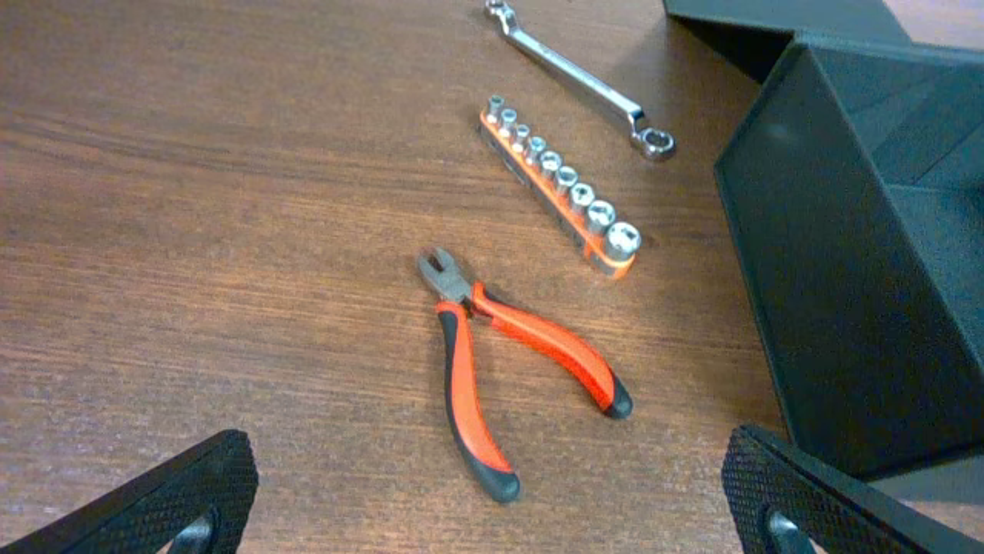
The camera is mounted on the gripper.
Operator: Where does the wrench @ column 654, row 143 lie vertically with respect to the gripper's line of approach, according to the wrist camera?
Robot: Target offset 0.015 m up.
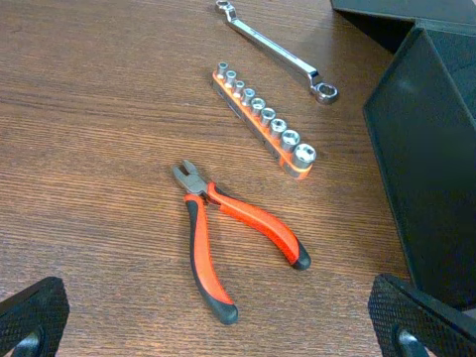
Operator: Where does the silver wrench @ column 324, row 90 lie vertically with respect to the gripper's line of approach, according to the wrist camera?
Robot: Target offset 0.016 m up.
